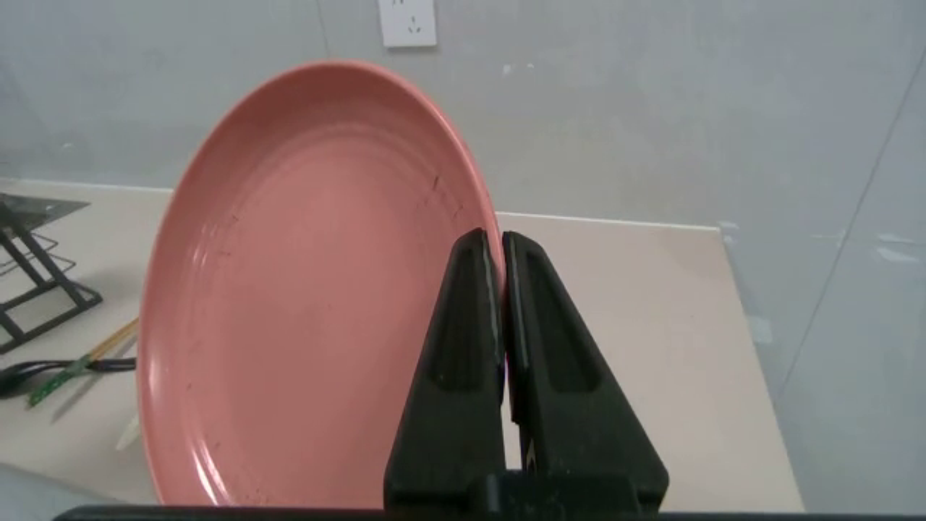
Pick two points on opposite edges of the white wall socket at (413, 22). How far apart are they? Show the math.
True span ≈ 8.3 cm
Edge pixels: (381, 24), (436, 22)
Span in pixels = √((436 - 381)² + (24 - 22)²) = 55 px
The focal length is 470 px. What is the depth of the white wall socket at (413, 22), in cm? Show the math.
Distance from the camera = focal length × true span / span in pixels = 470 × 8.3 / 55 = 70.9 cm
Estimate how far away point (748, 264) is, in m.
0.726
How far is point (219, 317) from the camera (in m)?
0.196
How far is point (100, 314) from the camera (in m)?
0.705
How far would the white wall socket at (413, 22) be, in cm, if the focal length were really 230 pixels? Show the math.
Distance from the camera = focal length × true span / span in pixels = 230 × 8.3 / 55 = 34.7 cm
